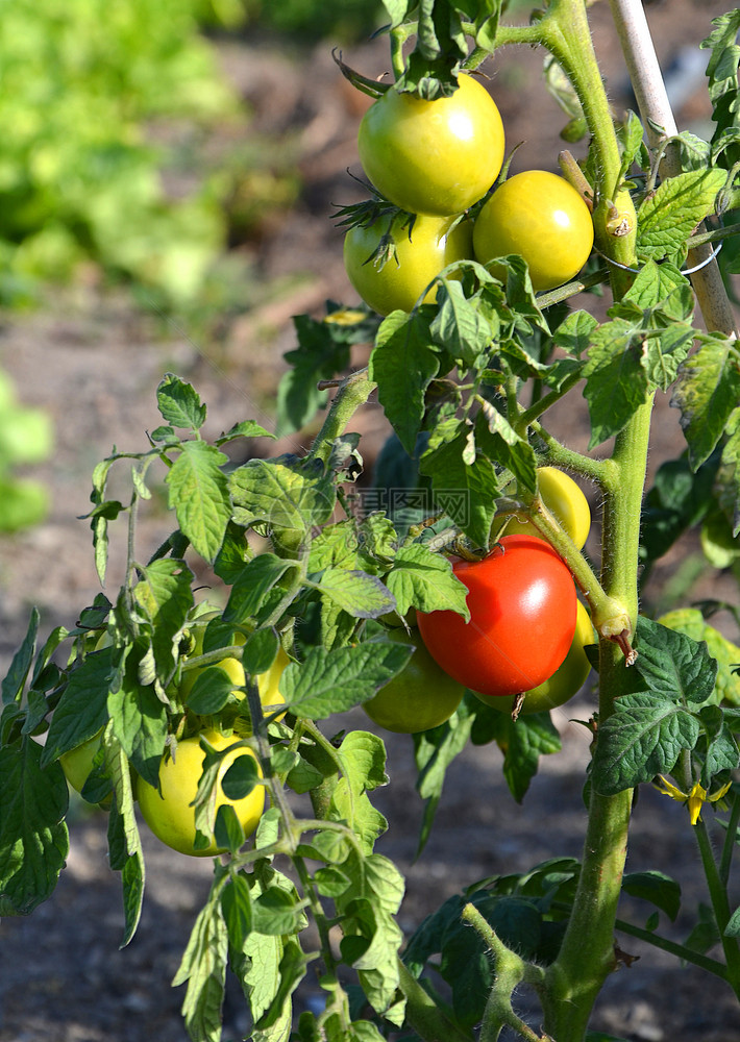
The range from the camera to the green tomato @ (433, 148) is 25 inches.
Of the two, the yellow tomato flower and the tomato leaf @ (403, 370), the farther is the yellow tomato flower.
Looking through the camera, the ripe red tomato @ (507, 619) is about 27 inches away.
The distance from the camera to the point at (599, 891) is 30 inches.
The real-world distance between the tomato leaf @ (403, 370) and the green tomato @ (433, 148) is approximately 4 inches.
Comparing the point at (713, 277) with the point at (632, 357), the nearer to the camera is the point at (632, 357).
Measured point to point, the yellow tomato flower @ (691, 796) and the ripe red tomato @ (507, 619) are 5 inches apart.
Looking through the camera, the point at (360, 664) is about 24 inches away.
